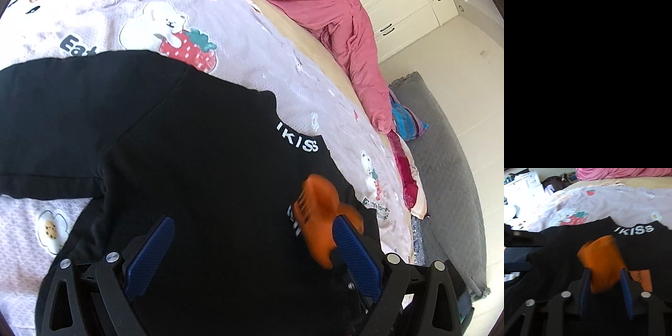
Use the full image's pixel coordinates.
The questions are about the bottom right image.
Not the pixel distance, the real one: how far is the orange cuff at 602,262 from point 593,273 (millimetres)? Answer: 15mm
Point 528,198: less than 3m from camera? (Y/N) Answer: Y
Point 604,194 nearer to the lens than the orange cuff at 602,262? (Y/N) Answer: N
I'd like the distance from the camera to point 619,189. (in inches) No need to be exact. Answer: 20in
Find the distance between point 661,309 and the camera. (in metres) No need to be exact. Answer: 0.06m
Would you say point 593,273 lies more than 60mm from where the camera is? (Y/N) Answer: Y
